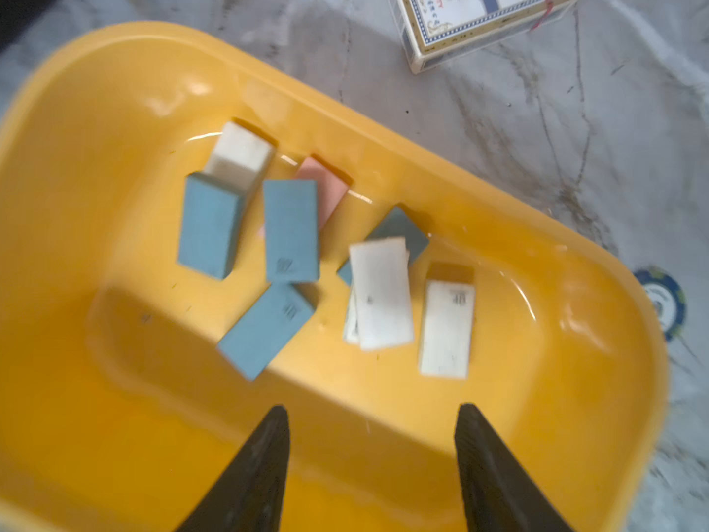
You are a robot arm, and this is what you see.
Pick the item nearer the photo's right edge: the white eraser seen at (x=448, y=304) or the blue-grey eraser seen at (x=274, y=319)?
the white eraser
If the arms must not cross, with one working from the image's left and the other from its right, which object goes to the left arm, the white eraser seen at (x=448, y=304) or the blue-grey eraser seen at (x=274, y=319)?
the blue-grey eraser
